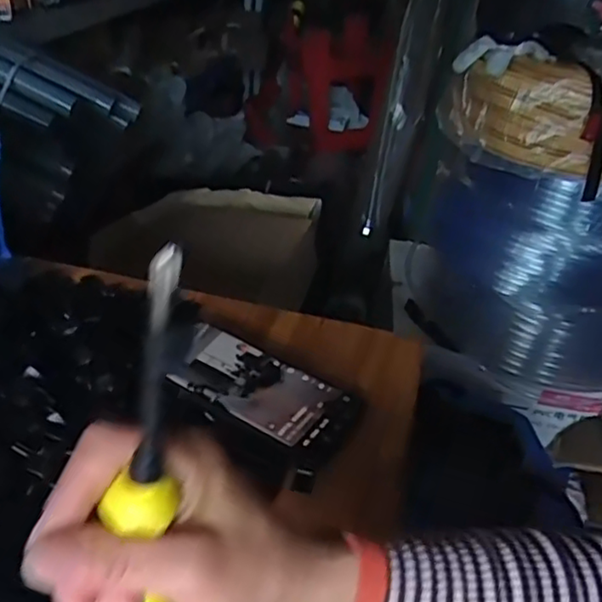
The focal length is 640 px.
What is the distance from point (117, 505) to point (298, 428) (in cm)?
22.9

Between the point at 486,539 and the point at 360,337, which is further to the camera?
the point at 360,337

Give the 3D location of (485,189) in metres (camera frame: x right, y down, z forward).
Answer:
(0.258, -0.156, 0.899)

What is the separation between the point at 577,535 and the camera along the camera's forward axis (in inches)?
13.24

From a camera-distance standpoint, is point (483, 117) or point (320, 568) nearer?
point (320, 568)

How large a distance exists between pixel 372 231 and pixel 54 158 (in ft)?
2.230

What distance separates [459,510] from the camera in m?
0.757

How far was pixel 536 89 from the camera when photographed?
78.6cm

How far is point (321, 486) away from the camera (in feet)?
1.374

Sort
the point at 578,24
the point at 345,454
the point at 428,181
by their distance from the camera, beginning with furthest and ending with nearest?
the point at 428,181 > the point at 578,24 > the point at 345,454

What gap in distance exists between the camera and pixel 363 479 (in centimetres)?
43.0

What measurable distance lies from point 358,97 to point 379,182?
4.907ft

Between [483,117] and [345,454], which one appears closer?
[345,454]

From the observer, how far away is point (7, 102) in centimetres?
83.9

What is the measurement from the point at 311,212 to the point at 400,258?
0.710 feet

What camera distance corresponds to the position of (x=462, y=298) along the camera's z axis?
0.946 m

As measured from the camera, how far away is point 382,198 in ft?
4.183

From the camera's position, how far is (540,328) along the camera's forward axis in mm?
873

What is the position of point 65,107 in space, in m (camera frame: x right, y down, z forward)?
(-0.317, -0.260, 0.865)

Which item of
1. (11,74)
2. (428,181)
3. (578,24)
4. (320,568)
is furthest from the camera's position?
(428,181)

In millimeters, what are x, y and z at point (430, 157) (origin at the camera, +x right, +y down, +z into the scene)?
(233, -257, 1157)

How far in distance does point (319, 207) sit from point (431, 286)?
0.379m

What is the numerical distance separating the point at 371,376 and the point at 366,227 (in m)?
0.827
